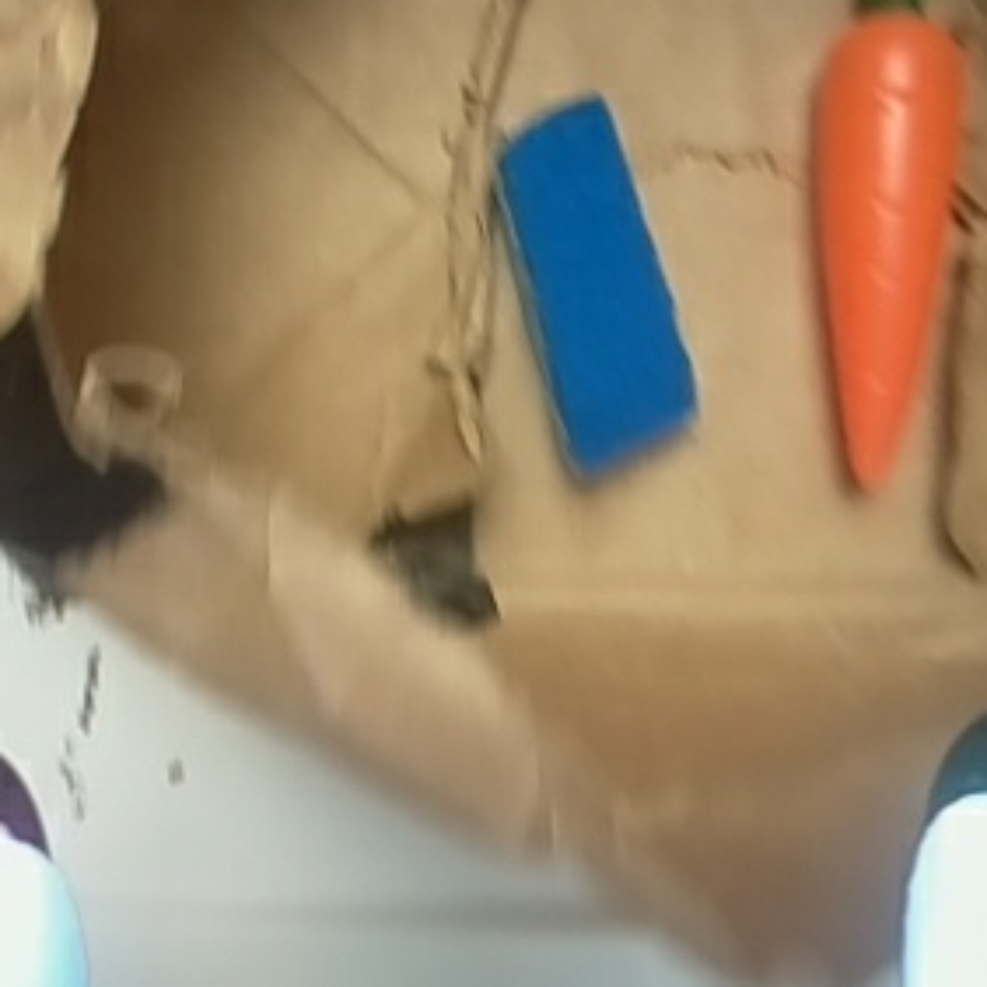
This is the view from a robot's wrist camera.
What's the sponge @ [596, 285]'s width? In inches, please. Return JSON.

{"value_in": 1.1}

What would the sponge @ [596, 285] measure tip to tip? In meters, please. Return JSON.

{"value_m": 0.071}

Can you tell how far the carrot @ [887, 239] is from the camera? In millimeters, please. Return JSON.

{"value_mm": 233}

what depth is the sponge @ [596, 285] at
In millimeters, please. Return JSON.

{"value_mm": 230}

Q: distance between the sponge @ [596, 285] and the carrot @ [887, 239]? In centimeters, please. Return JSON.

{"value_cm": 6.1}

